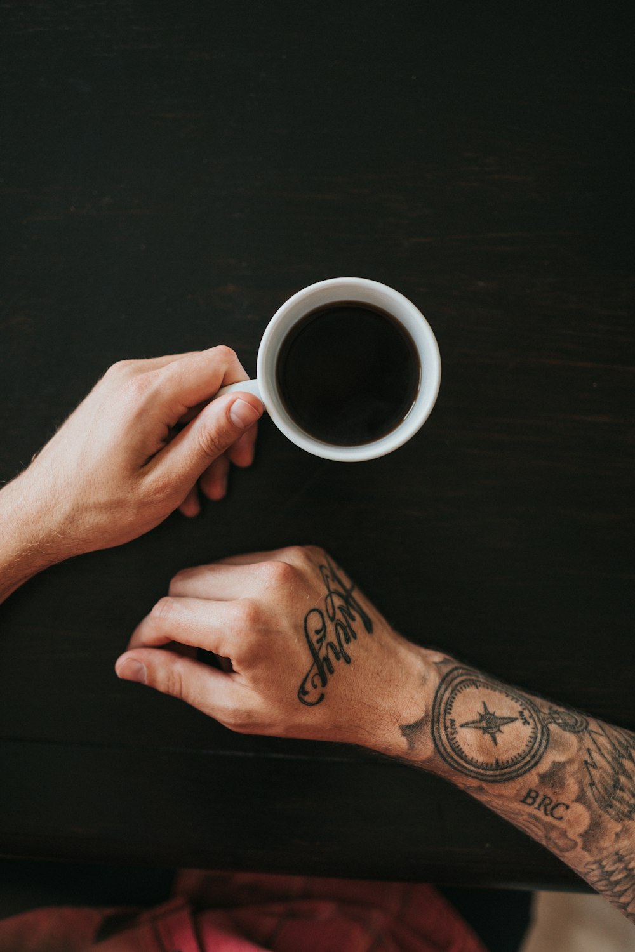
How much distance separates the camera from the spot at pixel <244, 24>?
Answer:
Around 415 mm
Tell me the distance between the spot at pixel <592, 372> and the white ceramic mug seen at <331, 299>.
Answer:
Around 156 mm
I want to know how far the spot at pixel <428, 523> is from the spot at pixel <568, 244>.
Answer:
Around 173 mm
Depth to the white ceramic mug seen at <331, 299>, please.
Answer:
Around 365 mm
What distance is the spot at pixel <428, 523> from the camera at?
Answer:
Around 418 mm
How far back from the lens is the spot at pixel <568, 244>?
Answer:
Around 416 mm
